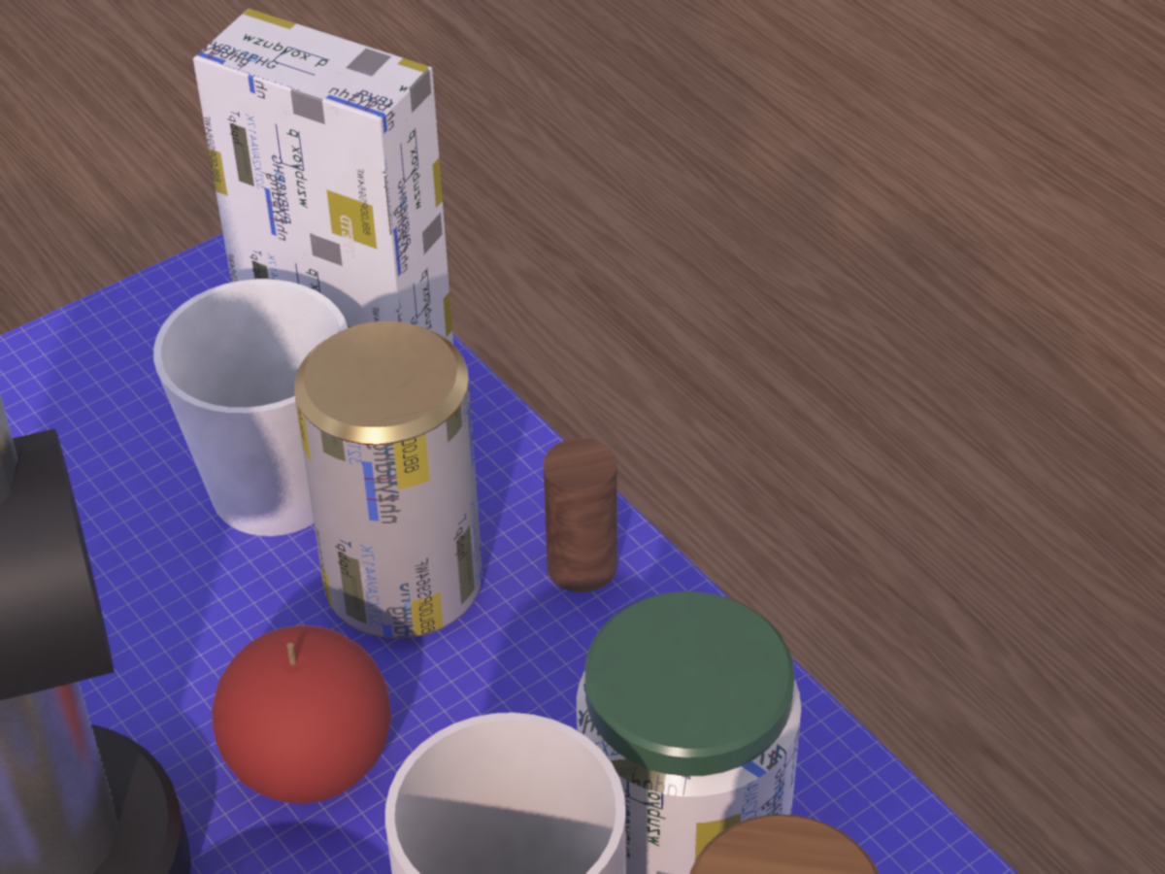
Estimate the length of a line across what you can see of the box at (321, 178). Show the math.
Physical span ~ 9.8 cm
Opposite edges: (216, 187), (439, 169)
Apparent span = sqrt((439 - 216)**2 + (187 - 169)**2) = 224 px
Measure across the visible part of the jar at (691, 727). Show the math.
Physical span ~ 7.0 cm
Opposite edges: (606, 756), (798, 692)
Apparent span = sqrt((798 - 606)**2 + (756 - 692)**2) = 202 px
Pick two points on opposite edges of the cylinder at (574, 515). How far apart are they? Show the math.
Physical span ~ 2.9 cm
Opposite edges: (545, 515), (616, 515)
Apparent span = 616 - 545 = 71 px
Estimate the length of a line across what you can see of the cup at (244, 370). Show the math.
Physical span ~ 10.2 cm
Opposite edges: (219, 515), (260, 280)
Apparent span = sqrt((260 - 219)**2 + (515 - 280)**2) = 239 px
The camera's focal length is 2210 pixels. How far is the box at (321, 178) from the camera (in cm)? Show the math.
Depth = focal length * physical span / apparent span = 2210 * 9.8 / 224 = 96.7 cm
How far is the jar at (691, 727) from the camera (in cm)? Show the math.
Depth = focal length * physical span / apparent span = 2210 * 7.0 / 202 = 76.6 cm
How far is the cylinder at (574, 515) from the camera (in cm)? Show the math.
Depth = focal length * physical span / apparent span = 2210 * 2.9 / 71 = 90.3 cm
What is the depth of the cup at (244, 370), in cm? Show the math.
Depth = focal length * physical span / apparent span = 2210 * 10.2 / 239 = 94.3 cm
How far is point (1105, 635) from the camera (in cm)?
173.6
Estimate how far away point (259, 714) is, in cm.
80.6
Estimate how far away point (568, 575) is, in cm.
91.1
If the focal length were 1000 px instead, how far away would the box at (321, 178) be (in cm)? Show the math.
Depth = focal length * physical span / apparent span = 1000 * 9.8 / 224 = 43.8 cm
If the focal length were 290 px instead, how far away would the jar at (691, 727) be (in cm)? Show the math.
Depth = focal length * physical span / apparent span = 290 * 7.0 / 202 = 10.0 cm
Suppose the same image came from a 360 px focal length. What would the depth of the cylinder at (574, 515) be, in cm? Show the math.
Depth = focal length * physical span / apparent span = 360 * 2.9 / 71 = 14.7 cm
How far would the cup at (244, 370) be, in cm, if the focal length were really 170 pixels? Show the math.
Depth = focal length * physical span / apparent span = 170 * 10.2 / 239 = 7.3 cm
